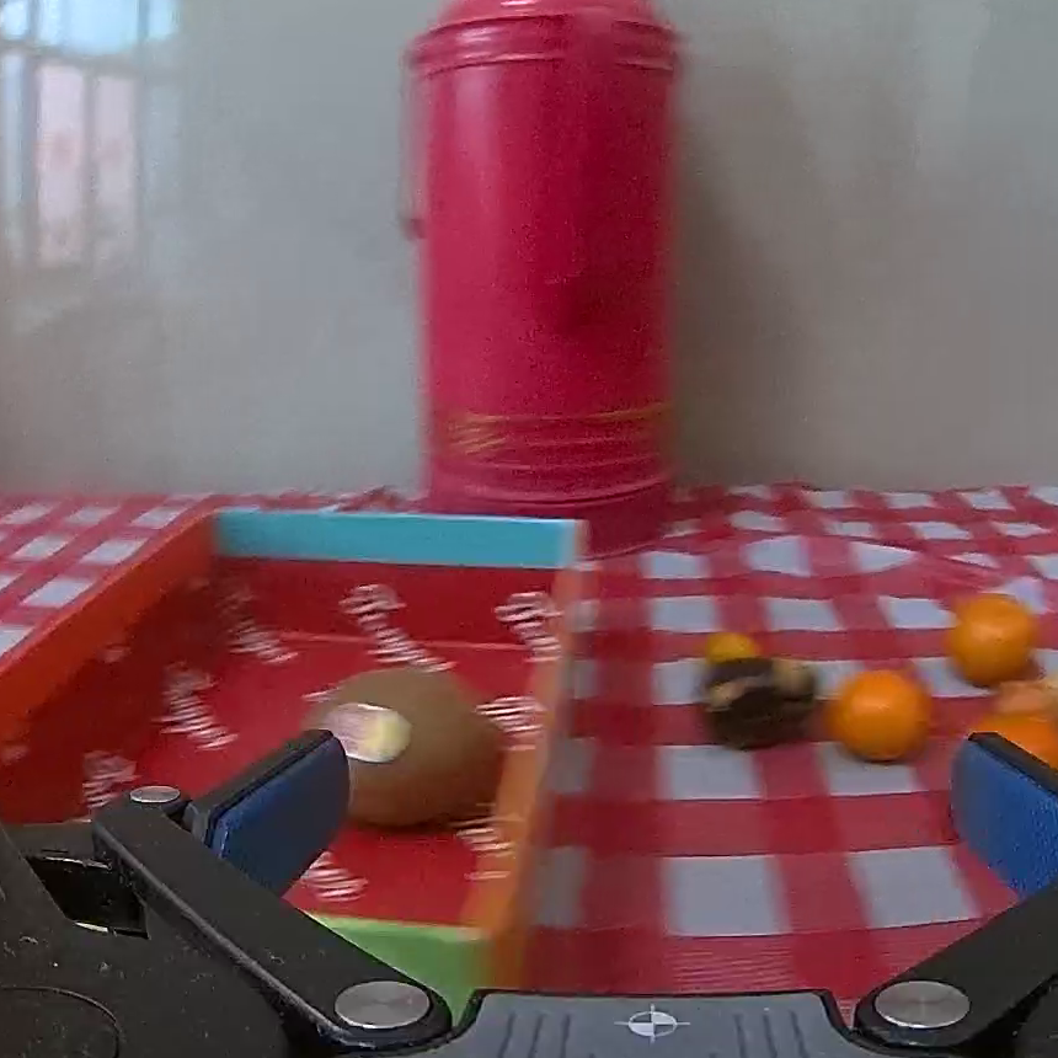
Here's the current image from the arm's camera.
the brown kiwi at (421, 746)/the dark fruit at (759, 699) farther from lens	The dark fruit.
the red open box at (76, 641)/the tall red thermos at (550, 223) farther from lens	The tall red thermos.
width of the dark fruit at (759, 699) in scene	1.5 in.
